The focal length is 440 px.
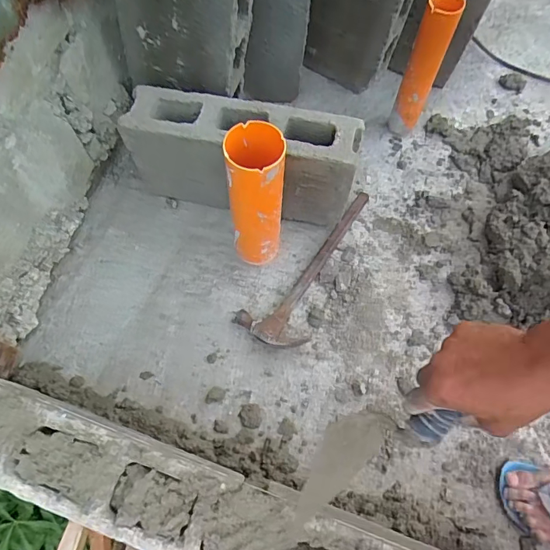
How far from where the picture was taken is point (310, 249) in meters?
0.843

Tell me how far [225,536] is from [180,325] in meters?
0.384

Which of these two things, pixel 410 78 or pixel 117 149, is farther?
pixel 117 149

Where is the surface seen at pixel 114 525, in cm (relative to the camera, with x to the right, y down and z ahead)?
(-16.8, 26.3, 46.1)

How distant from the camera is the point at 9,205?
68.4 cm

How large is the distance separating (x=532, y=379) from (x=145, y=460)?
1.298 feet

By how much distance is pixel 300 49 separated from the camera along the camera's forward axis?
0.866 m

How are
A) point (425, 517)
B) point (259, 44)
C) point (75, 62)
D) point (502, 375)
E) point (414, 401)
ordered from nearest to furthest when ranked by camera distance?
point (502, 375)
point (414, 401)
point (425, 517)
point (75, 62)
point (259, 44)

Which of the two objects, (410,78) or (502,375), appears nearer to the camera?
(502,375)

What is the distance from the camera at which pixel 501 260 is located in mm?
812

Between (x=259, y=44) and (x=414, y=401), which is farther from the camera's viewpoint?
(x=259, y=44)

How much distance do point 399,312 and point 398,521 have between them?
336 mm

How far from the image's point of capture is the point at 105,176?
2.945ft

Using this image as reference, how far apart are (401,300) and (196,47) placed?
564 mm

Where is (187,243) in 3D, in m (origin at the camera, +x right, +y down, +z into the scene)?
(-0.168, -0.060, 0.847)

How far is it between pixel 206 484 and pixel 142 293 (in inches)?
16.24

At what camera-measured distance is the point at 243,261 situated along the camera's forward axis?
32.50 inches

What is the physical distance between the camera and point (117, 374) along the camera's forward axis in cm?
73.9

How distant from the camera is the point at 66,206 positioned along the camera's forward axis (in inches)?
31.40

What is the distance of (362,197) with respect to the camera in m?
0.848

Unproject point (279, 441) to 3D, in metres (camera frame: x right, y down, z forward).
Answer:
(0.008, 0.266, 0.704)

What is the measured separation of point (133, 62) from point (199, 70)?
0.146 metres

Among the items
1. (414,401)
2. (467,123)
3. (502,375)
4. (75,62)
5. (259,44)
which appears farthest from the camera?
(467,123)
